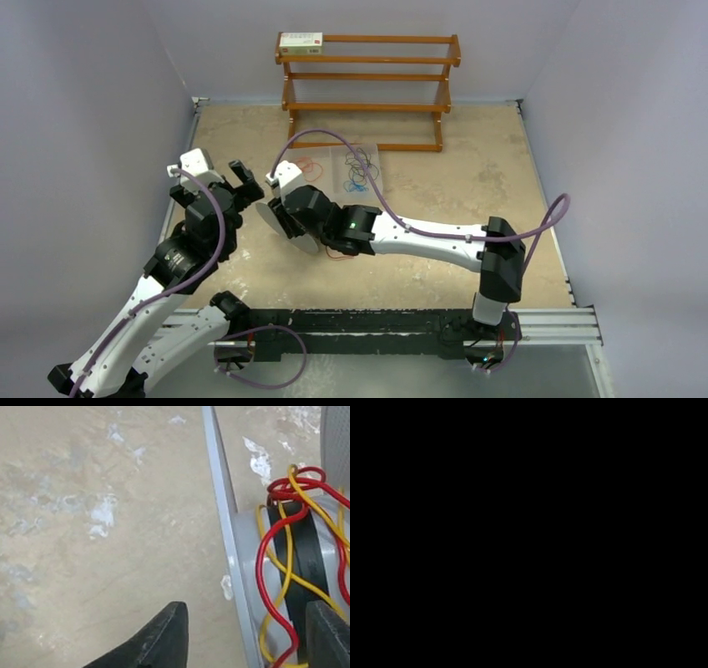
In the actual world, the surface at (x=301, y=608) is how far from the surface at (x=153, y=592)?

6.9 inches

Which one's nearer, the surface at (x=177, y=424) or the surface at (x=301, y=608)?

The surface at (x=301, y=608)

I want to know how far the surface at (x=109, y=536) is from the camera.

14.5 inches

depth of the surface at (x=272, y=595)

7.6 inches

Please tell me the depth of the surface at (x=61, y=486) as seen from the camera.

15.1 inches

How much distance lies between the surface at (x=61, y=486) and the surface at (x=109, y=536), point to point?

2.2 inches

